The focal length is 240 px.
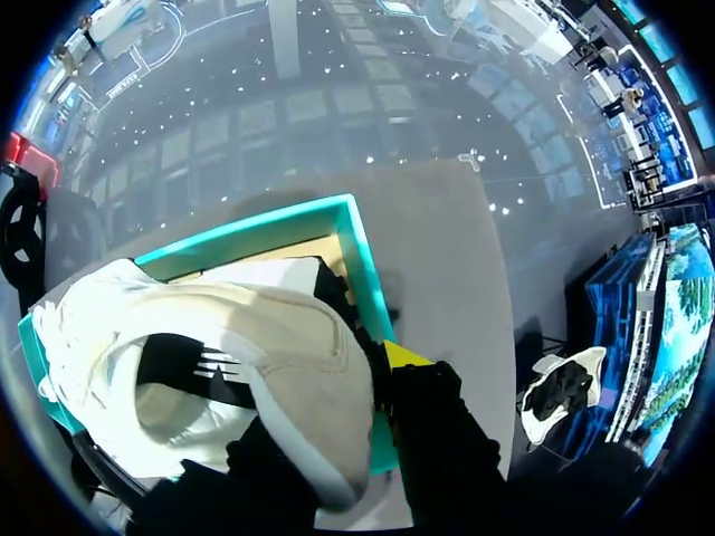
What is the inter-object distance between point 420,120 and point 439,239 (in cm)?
108.3

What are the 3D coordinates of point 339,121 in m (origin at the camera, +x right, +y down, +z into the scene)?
(-0.117, -0.678, 1.035)

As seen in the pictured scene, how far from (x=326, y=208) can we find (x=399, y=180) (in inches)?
8.13

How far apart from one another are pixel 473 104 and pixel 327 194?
1.54 meters

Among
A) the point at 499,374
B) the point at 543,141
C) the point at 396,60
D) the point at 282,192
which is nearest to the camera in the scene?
the point at 282,192

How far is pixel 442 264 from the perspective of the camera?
0.36 metres

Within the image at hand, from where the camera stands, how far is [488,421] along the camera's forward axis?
0.36 metres

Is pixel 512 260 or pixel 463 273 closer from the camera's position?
pixel 463 273

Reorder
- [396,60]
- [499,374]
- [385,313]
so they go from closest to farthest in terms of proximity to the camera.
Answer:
[385,313] < [499,374] < [396,60]

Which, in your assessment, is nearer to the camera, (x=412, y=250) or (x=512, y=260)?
(x=412, y=250)

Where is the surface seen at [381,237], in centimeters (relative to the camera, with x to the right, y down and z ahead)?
(2.8, -3.0, 35.1)

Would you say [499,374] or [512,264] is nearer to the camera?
[499,374]

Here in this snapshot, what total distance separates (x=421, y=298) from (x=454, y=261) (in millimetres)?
82

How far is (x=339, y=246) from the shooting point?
32.7 cm

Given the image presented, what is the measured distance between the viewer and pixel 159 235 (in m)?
0.29

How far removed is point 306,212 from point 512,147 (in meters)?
1.72

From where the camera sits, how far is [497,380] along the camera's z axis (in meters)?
0.37

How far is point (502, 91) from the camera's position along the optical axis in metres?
1.33

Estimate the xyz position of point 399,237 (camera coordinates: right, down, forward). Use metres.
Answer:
(0.056, -0.031, 0.355)

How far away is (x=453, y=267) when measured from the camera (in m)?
0.37

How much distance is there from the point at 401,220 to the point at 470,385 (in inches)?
12.71

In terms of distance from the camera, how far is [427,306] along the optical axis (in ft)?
1.16

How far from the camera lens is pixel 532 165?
4.335 feet
